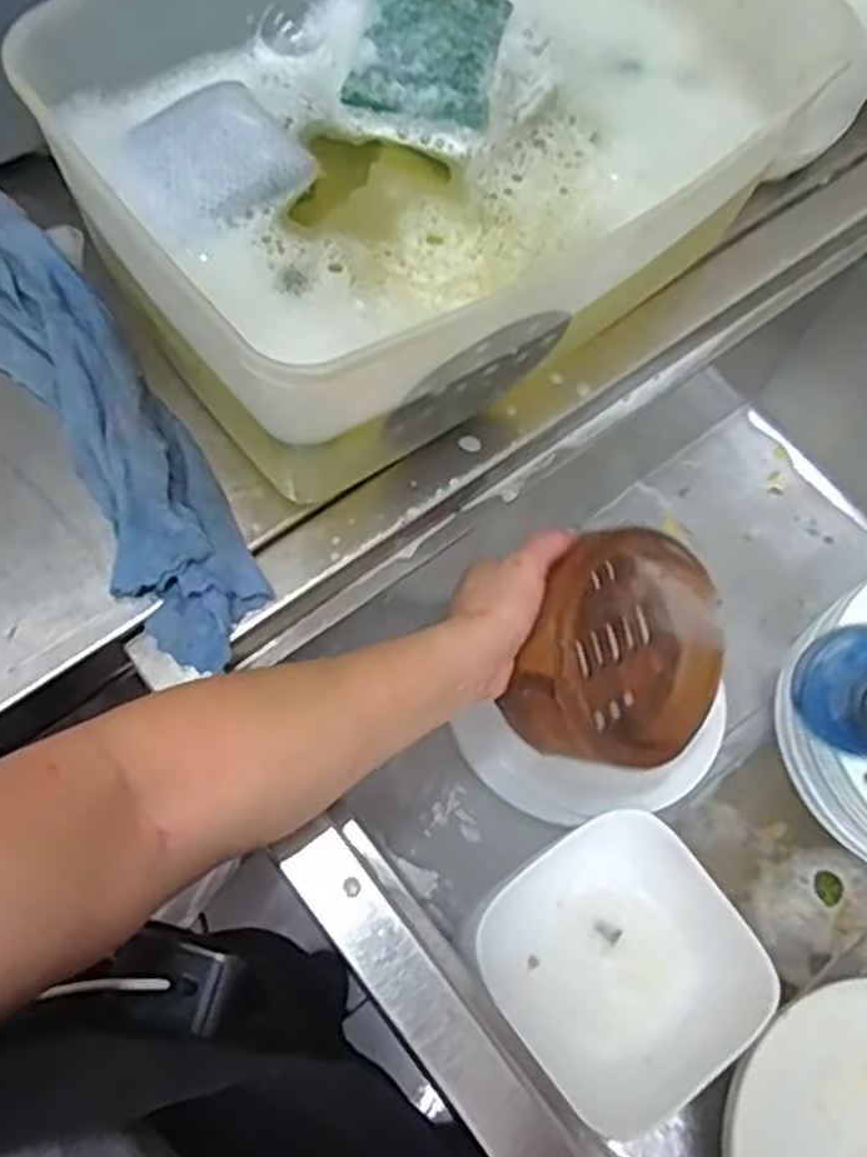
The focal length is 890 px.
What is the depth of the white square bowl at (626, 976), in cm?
54.2
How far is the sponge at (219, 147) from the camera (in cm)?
46.8
